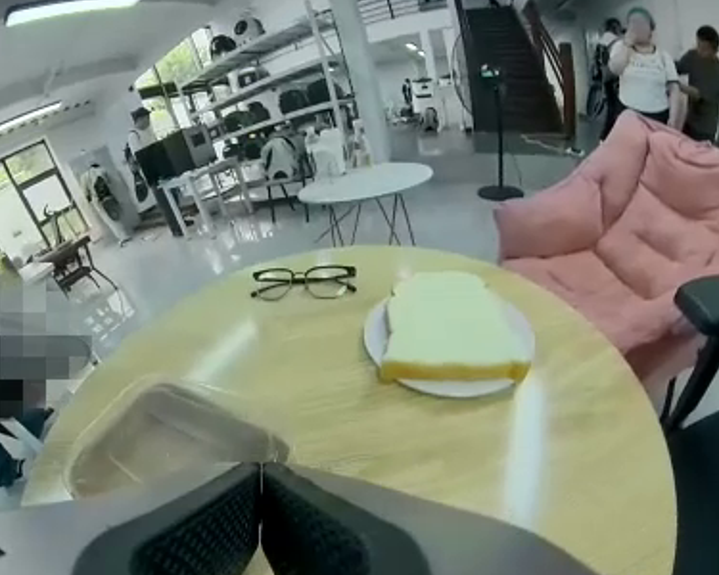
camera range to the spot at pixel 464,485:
0.16 metres
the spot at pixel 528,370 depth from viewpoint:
0.21 metres
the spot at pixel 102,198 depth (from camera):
3.29 metres
